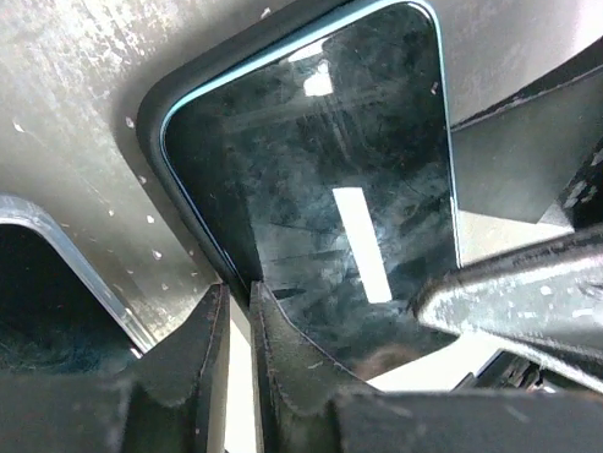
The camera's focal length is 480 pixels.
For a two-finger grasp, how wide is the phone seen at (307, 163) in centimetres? 7.6 cm.
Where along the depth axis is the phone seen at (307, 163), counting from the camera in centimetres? 12.5 cm.
